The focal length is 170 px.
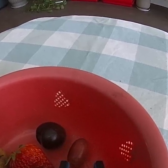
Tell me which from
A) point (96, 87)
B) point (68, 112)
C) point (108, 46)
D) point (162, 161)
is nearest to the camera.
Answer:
point (162, 161)

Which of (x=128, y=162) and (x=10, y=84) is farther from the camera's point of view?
(x=10, y=84)

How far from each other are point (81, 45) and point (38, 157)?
8.12 inches

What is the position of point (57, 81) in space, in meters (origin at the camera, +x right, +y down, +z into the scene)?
(-0.024, -0.003, 0.155)

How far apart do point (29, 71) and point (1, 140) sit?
7.9 centimetres

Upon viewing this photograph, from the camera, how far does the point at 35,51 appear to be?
0.280 metres

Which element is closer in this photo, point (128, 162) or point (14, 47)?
point (128, 162)

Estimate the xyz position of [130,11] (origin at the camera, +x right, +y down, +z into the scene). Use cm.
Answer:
(47.8, -79.6, 162.2)

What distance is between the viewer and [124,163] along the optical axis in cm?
12.2

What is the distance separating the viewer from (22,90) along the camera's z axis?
0.156 metres

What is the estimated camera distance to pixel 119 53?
0.265m

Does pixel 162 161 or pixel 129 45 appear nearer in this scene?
pixel 162 161

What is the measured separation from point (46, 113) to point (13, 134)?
4.4 cm

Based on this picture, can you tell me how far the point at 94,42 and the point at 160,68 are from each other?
0.392 ft

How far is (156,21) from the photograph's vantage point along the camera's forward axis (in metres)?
1.482

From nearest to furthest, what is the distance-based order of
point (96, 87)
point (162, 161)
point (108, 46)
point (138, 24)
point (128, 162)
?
1. point (162, 161)
2. point (128, 162)
3. point (96, 87)
4. point (108, 46)
5. point (138, 24)

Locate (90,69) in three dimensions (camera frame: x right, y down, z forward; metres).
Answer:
(0.010, -0.020, 0.238)

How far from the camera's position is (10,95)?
15.3cm

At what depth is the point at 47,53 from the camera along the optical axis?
10.79 inches

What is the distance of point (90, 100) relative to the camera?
0.483ft

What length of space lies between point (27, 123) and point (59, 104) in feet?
0.133

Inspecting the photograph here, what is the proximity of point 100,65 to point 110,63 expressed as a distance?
17 millimetres

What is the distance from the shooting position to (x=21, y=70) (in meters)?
0.158
